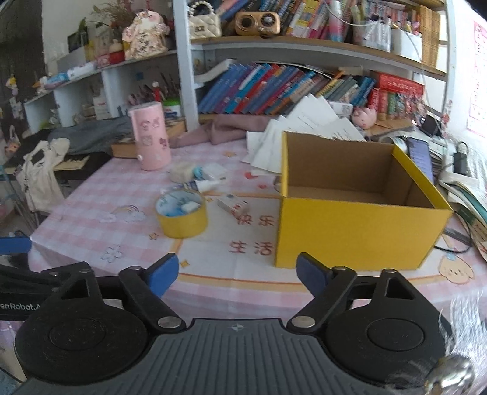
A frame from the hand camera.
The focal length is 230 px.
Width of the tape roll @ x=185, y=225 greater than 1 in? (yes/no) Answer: yes
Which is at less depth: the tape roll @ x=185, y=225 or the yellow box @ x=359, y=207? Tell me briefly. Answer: Should be the yellow box.
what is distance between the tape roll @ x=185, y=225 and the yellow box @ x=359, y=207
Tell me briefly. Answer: roughly 9.7 in
